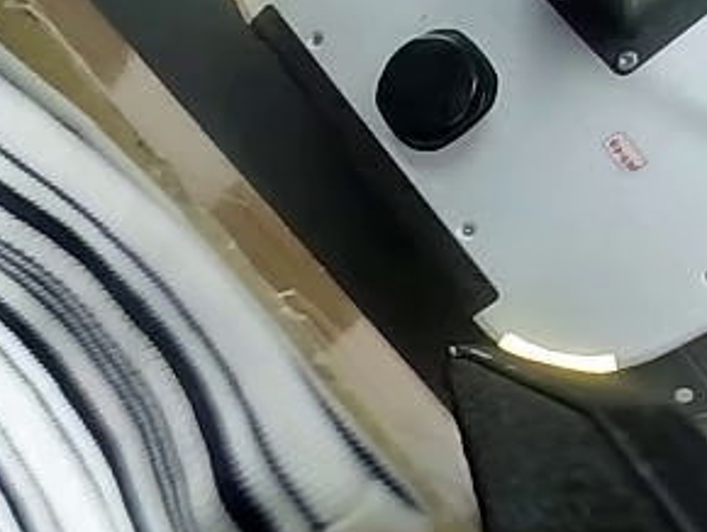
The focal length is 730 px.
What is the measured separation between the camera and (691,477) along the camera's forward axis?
0.067 metres

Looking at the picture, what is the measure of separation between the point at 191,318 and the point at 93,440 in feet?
0.093

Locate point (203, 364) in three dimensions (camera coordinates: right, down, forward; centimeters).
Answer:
(-2.3, 1.5, 11.0)

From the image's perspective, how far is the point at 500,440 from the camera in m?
0.089

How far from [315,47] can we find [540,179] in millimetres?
203

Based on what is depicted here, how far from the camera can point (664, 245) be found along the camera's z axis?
0.545 m

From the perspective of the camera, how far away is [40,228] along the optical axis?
111 millimetres

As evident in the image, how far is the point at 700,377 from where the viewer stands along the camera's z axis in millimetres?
685

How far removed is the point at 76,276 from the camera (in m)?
0.113

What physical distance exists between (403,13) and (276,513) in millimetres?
543

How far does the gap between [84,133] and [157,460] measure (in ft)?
0.182

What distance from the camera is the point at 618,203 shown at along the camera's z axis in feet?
1.816

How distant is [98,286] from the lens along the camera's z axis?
0.374 ft

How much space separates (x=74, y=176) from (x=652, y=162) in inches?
19.59

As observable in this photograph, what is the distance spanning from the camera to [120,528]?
116 mm

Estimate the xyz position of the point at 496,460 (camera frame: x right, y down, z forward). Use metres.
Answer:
(0.016, 0.023, 0.090)

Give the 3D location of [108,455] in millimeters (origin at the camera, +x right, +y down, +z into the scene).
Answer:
(-40, 31, 116)

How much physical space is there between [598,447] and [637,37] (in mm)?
533
